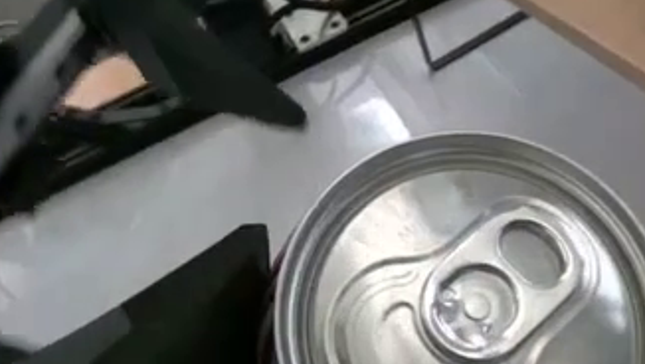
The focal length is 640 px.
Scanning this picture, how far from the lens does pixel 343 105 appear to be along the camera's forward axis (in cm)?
54.8

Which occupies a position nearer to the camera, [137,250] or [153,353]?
[153,353]

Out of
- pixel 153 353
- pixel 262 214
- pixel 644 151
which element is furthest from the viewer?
pixel 262 214

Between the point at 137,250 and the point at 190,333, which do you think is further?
the point at 137,250

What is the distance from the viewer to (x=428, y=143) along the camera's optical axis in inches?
3.65

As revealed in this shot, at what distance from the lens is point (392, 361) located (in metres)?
0.082

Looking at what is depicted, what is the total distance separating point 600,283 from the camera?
0.083 m

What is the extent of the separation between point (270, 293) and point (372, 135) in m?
0.425

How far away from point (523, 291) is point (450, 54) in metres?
0.482

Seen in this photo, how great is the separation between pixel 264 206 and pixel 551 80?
241 millimetres

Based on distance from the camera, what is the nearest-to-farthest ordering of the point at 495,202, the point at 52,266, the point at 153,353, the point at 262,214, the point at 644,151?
the point at 153,353
the point at 495,202
the point at 644,151
the point at 262,214
the point at 52,266

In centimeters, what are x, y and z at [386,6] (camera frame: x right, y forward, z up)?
(6.1, 59.6, 16.5)

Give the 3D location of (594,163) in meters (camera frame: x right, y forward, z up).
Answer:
(0.182, 0.409, 0.012)

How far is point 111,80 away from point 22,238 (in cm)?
19.0

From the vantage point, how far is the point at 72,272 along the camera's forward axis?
0.538m

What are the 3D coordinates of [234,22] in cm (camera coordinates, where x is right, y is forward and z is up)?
(-7.6, 58.3, 14.2)

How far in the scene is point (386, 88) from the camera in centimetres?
54.3

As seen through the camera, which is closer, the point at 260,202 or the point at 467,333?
the point at 467,333

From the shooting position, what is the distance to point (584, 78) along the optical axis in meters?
0.463

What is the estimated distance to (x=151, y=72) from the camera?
0.717 feet

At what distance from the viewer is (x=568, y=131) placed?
43.6 cm

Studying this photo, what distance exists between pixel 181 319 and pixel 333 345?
0.020 metres

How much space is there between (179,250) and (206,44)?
0.312 metres
